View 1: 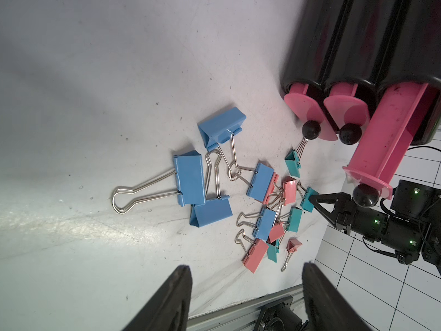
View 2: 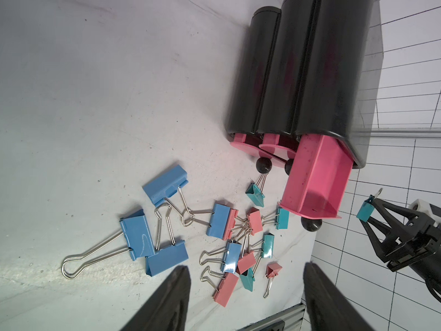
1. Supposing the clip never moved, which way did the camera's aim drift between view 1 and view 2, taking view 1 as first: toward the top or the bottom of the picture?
The top
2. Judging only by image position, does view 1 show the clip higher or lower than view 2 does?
Higher
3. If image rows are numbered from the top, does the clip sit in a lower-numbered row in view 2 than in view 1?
No
